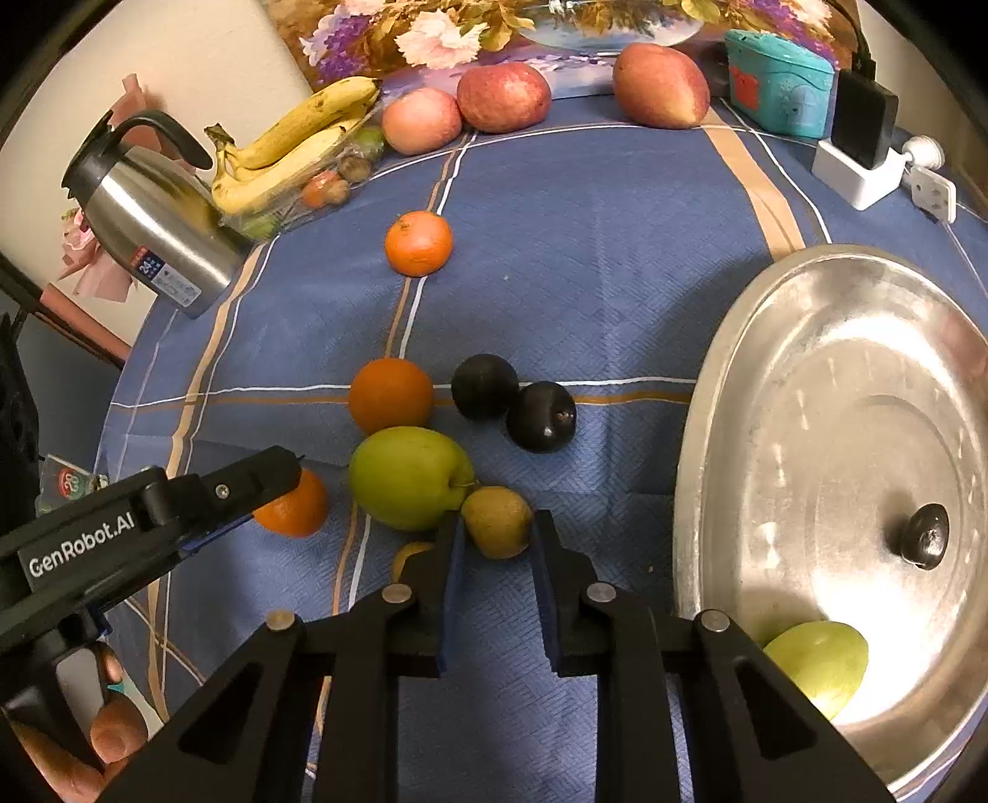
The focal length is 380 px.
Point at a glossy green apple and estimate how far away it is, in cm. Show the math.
Location: (409, 475)
Endpoints: (385, 524), (432, 430)
Apparent size = sqrt((432 - 385)^2 + (524 - 430)^2) = 105 px
True size: about 3.7 cm
Depth = focal length * true size / apparent size = 380 * 3.7 / 105 = 13.4 cm
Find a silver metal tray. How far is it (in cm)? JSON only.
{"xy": [777, 536], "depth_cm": 10.3}
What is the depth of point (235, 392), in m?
0.229
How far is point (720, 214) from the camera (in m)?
0.152
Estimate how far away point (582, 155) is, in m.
0.202
